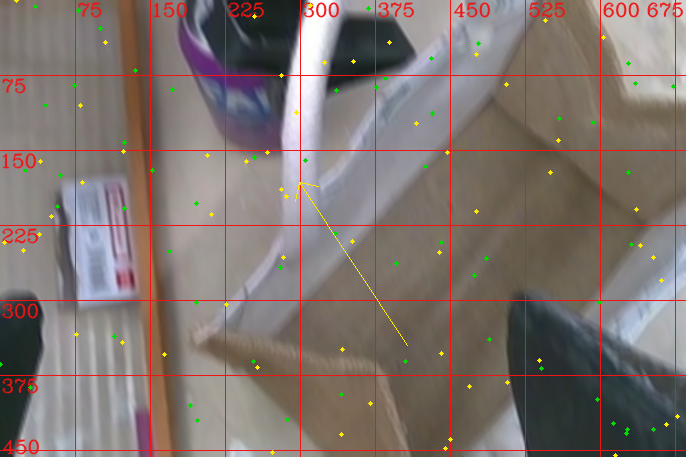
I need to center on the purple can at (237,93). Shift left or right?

left

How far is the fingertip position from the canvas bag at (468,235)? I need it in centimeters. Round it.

30 centimeters

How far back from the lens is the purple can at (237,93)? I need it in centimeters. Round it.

38 centimeters

